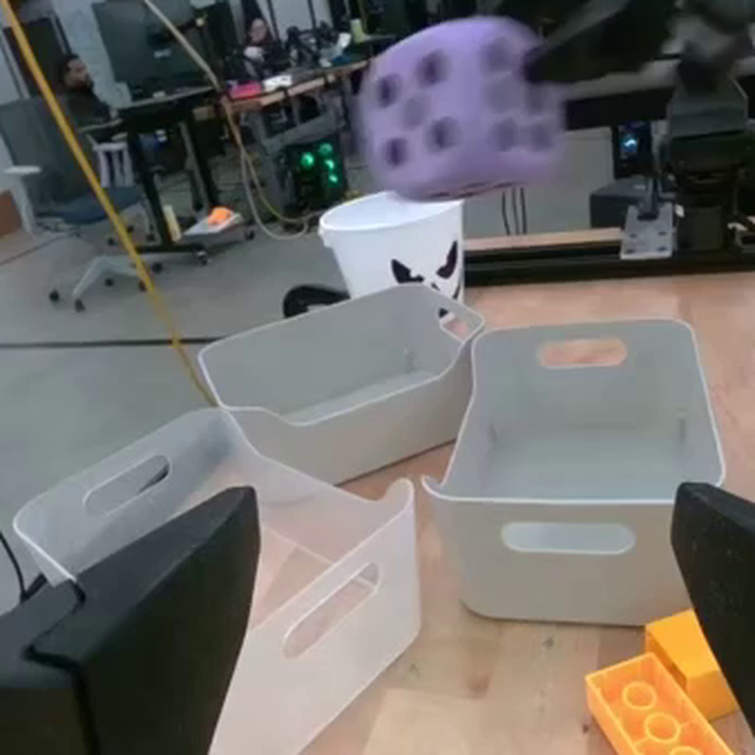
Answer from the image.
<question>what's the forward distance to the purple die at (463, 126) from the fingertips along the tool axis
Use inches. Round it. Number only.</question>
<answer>11</answer>
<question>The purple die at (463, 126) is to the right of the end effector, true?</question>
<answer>yes</answer>
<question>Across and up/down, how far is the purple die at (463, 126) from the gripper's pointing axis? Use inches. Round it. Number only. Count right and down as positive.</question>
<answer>[1, -2]</answer>
